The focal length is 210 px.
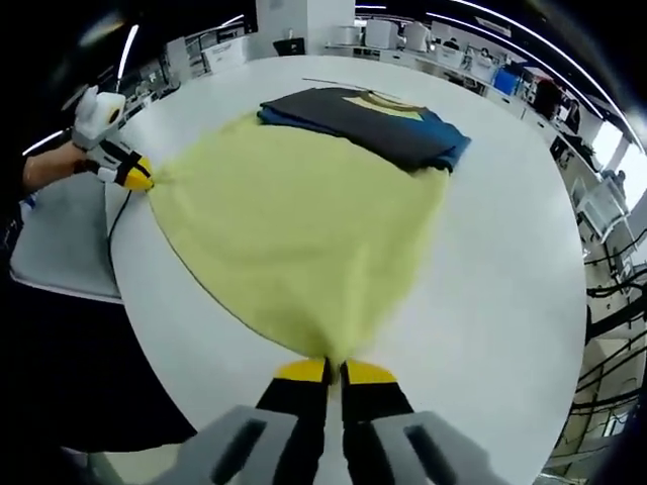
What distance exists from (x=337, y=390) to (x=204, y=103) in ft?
2.270

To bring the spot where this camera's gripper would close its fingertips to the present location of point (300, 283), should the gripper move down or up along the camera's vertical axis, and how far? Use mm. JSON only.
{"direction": "up", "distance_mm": 39}

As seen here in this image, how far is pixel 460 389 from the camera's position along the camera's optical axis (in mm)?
105

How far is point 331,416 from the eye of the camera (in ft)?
0.329

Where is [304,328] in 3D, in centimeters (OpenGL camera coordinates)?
(-1.7, -4.2, -12.5)

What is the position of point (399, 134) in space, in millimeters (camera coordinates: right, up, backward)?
(90, 166, -238)

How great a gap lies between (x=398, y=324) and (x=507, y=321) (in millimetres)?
101

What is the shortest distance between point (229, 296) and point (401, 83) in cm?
66.6

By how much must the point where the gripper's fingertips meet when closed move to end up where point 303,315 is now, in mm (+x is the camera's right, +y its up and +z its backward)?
(-29, 20, -2)

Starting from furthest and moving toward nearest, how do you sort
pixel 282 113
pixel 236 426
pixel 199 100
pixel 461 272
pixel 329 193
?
pixel 199 100 → pixel 282 113 → pixel 329 193 → pixel 461 272 → pixel 236 426

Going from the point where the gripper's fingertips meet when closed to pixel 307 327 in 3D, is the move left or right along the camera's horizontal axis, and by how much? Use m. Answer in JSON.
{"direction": "left", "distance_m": 0.026}

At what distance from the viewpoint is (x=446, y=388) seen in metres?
0.107

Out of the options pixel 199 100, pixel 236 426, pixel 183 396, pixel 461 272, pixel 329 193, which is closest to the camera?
pixel 236 426

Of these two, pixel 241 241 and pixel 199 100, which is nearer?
pixel 241 241

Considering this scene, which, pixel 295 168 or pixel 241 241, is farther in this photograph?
pixel 295 168

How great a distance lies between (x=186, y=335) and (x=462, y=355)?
7.81 inches

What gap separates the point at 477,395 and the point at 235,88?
814 mm

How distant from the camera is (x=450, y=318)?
0.130 m

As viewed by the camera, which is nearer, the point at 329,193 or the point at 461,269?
the point at 461,269

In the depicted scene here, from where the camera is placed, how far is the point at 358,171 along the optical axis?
200 mm

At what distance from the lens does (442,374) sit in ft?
0.368

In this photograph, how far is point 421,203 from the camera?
178 millimetres

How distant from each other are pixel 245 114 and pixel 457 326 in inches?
17.05

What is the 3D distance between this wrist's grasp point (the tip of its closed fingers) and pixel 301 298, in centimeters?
4.4

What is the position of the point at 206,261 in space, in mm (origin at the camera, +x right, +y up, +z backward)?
(-102, -1, -151)

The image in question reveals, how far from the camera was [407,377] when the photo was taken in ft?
0.371

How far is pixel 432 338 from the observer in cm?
12.4
